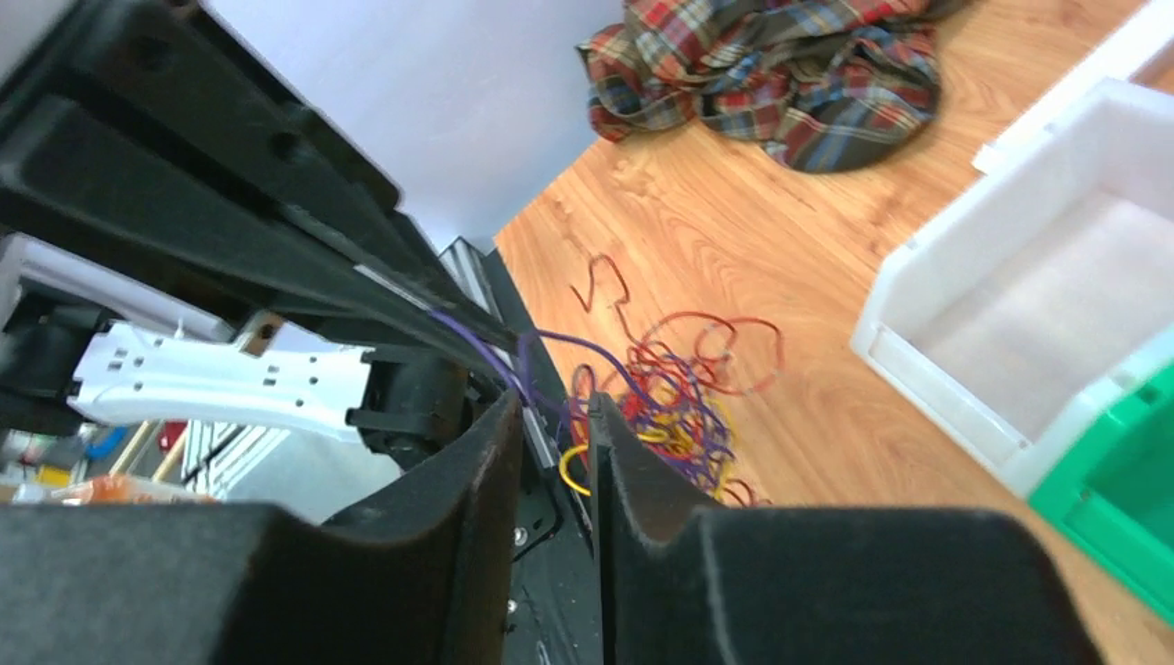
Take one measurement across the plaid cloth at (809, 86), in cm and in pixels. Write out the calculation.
Actual size ≈ 29.4 cm
Opposite edges: (593, 86), (939, 86)
Size in the image = 939 − 593 = 346 px
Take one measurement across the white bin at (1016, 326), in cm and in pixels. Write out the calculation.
Actual size ≈ 12.2 cm
Opposite edges: (976, 182), (1151, 373)
Size in the image = √((1151 − 976)² + (373 − 182)²) = 259 px
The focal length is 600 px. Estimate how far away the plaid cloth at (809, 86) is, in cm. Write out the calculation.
Distance = focal length × actual size / size in the image = 600 × 29.4 / 346 = 51.0 cm
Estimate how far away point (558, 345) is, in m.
0.559
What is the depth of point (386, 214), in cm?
21.1
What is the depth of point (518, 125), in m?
0.671
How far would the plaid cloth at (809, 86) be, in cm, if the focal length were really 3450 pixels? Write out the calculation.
Distance = focal length × actual size / size in the image = 3450 × 29.4 / 346 = 293.2 cm
